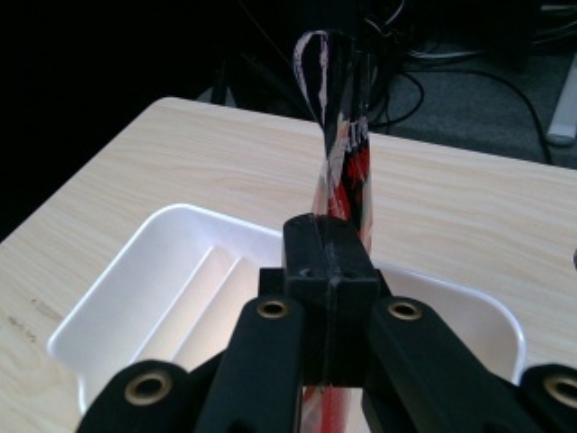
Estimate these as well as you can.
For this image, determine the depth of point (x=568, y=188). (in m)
0.315 m
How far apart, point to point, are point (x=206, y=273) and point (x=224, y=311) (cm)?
3.1 cm
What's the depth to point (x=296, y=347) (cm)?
6.2 cm
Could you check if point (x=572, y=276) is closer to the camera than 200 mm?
no
